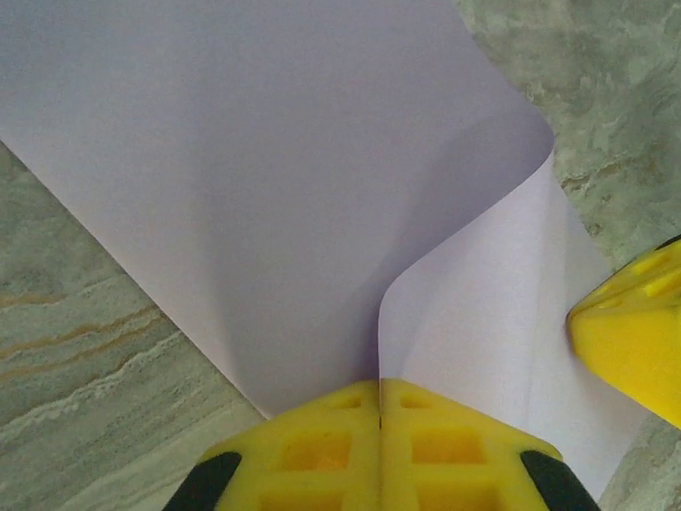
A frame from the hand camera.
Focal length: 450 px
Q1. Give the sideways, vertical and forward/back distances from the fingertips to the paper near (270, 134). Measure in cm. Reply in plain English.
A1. The displacement from the fingertips to the paper near (270, 134) in the end-effector frame is 2cm to the left, 5cm up and 2cm forward.

